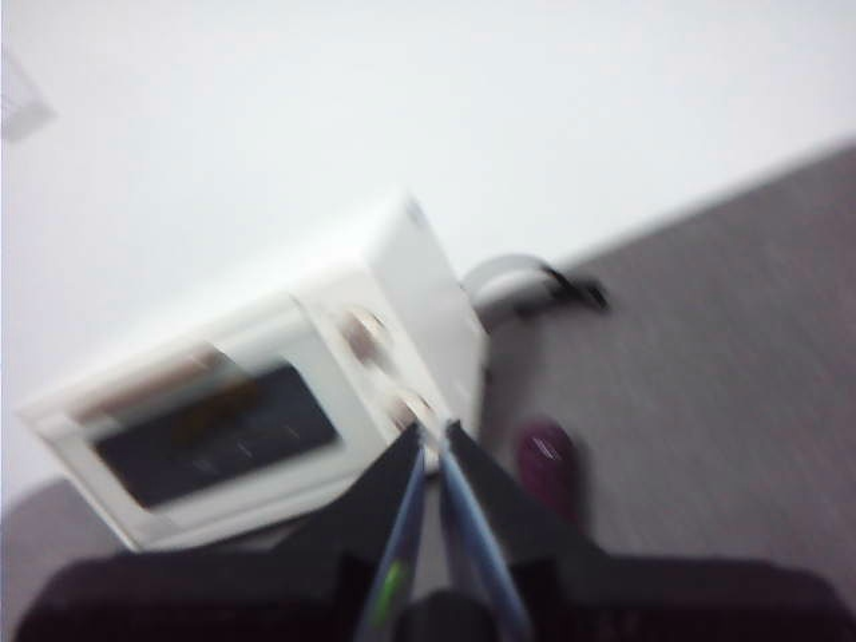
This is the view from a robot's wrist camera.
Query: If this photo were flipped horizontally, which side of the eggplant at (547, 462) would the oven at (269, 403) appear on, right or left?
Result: right
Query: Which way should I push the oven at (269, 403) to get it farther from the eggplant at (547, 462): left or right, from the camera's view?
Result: left
